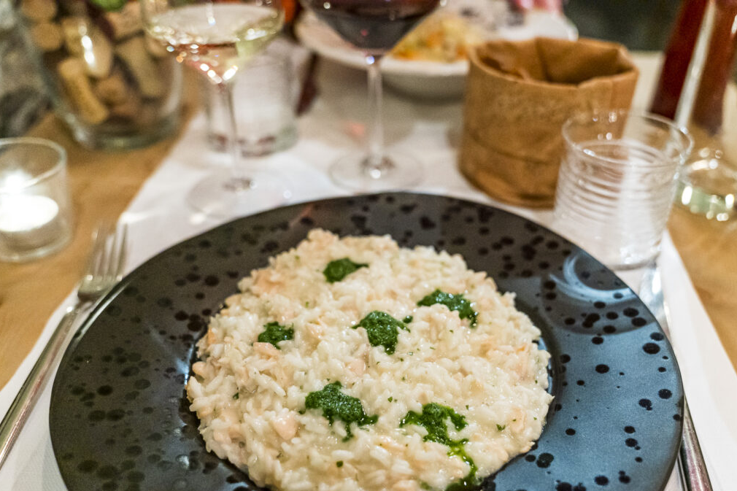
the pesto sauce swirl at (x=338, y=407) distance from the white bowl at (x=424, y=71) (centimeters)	36.3
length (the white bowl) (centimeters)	23.1
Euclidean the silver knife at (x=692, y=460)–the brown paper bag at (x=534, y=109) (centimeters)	26.9
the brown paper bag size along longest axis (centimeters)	13.9
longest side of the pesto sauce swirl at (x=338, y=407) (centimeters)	3.5
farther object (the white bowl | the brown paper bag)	white bowl
